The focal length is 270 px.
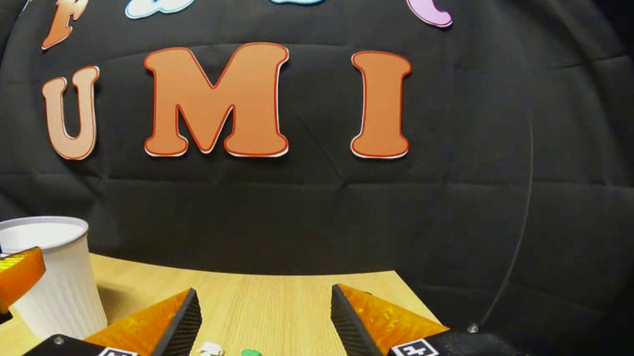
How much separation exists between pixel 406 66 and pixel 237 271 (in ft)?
2.562

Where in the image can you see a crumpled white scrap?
[210,348]

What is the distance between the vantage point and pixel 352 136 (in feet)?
2.134

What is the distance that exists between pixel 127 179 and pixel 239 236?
353 millimetres

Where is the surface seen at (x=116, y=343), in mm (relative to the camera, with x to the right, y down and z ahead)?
(-68, 72, 58)

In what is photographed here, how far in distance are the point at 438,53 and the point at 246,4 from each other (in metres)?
0.553

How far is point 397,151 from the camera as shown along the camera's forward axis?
675mm

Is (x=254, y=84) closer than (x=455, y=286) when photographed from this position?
Yes

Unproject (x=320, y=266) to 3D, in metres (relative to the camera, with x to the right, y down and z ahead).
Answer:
(0.018, 0.279, 0.711)

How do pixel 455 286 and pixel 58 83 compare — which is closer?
pixel 58 83

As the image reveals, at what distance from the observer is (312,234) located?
68.5cm

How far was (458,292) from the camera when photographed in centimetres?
83.7

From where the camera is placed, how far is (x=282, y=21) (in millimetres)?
566

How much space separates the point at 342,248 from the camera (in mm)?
708

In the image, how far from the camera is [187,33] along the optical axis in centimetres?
53.3

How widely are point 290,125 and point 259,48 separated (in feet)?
0.755

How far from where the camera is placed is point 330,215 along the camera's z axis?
26.77 inches
